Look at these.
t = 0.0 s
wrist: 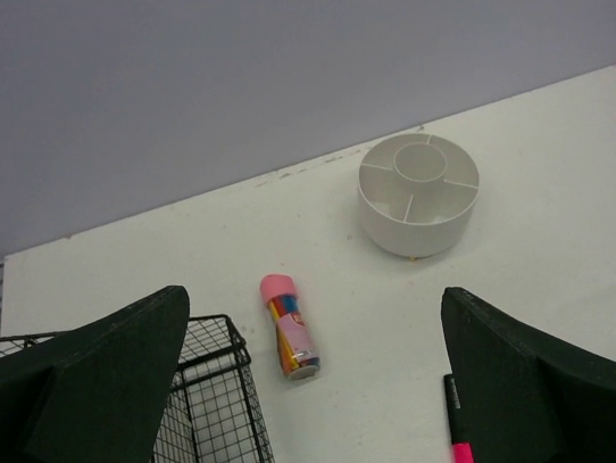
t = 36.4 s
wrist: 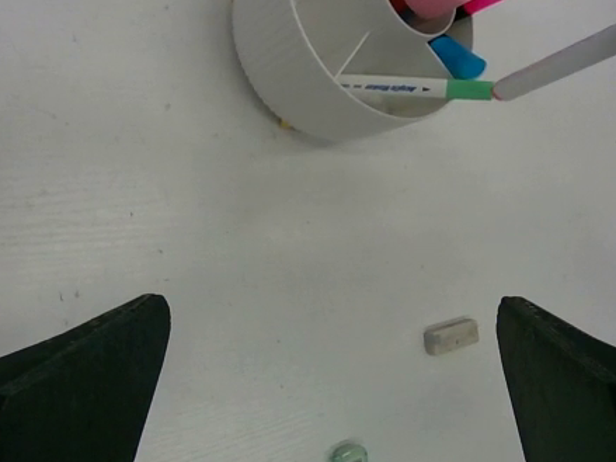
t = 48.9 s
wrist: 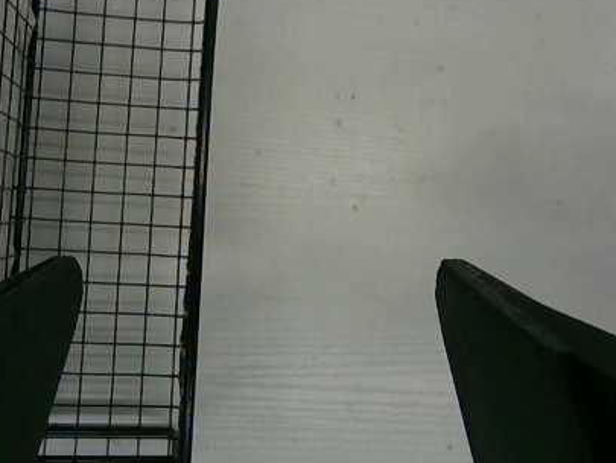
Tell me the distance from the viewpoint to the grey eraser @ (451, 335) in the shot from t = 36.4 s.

Around 45.0 centimeters.

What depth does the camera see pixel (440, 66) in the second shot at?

35.0 centimeters.

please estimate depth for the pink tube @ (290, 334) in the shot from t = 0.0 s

The camera is 48.8 centimeters from the pink tube @ (290, 334) in the shot from t = 0.0 s.

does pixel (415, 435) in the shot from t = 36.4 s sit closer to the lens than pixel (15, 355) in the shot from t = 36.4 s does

no

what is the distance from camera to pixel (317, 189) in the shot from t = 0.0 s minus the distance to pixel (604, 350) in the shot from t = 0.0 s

That's about 18.2 centimeters.

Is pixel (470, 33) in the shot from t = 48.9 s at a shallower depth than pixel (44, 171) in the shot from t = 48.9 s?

no

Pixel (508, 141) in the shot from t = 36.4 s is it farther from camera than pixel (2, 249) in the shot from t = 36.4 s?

yes

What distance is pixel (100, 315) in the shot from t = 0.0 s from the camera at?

About 57.6 centimeters from the camera.

